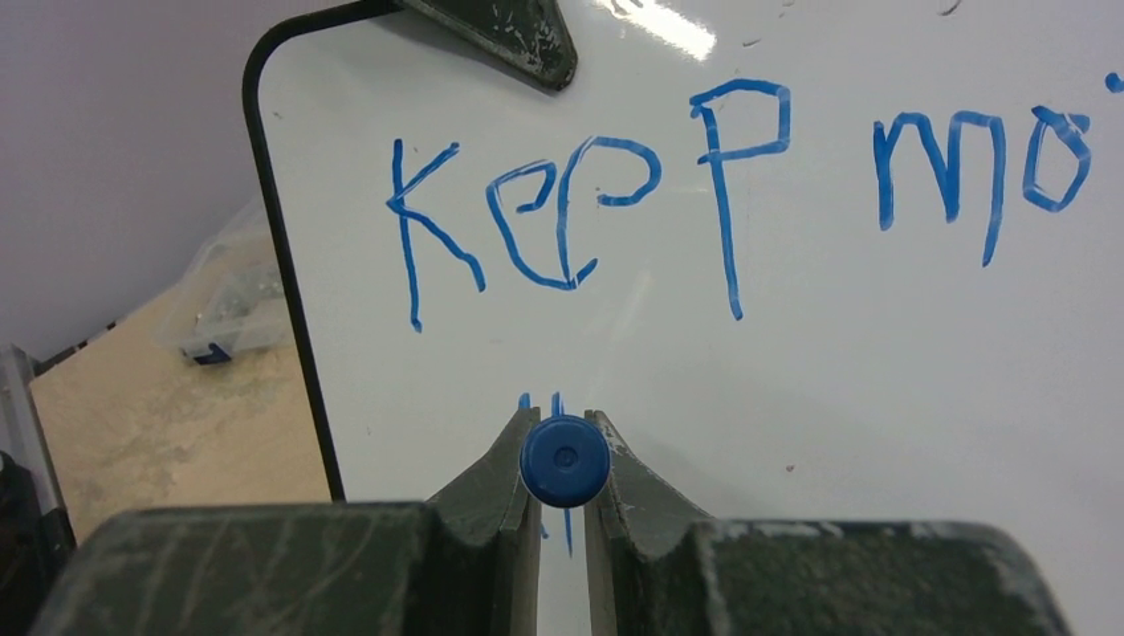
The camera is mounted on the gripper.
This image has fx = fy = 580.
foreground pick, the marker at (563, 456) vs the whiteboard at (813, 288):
The marker
